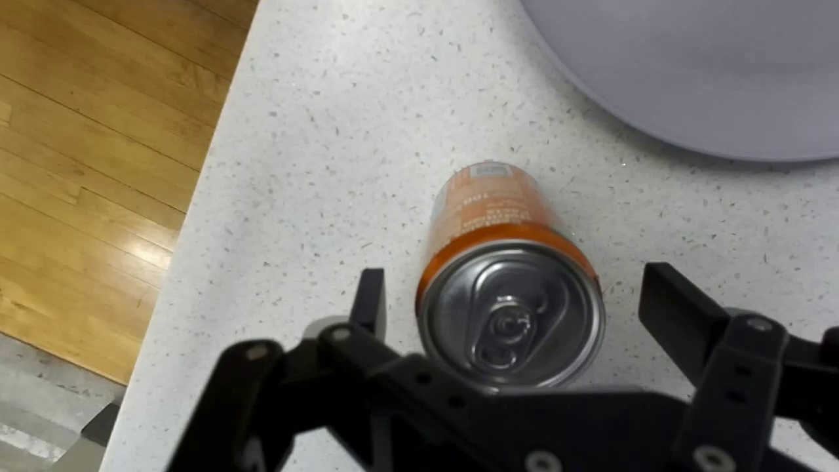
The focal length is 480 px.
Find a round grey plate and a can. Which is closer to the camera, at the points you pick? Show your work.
Round grey plate: at (712, 71), depth: about 19.7 cm
Can: at (511, 312), depth: about 13.1 cm
Comparison: 13.1 < 19.7
Closer: can
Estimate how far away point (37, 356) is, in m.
1.31
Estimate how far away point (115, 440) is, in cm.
28.1
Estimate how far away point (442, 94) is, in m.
0.21
